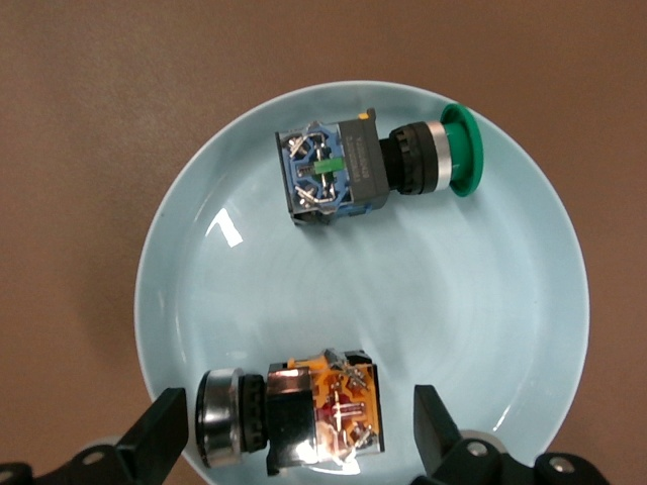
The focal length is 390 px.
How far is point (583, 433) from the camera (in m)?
0.175
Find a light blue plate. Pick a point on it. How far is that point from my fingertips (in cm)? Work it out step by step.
Where the fingertips would meet: at (302, 394), depth ≈ 16.4 cm
Light blue plate: at (461, 293), depth ≈ 17.6 cm
Ahead = object depth - fingertip depth = 17.6 - 16.4 = 1.2 cm
Right of the fingertips ≈ 7.1 cm
Down from the fingertips ≈ -4.1 cm
Straight-line distance = sqrt(ahead^2 + right^2 + down^2) = sqrt(1.2^2 + 7.1^2 + (-4.1)^2) = 8.3 cm
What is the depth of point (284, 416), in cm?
13.3
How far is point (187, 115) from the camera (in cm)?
17.7
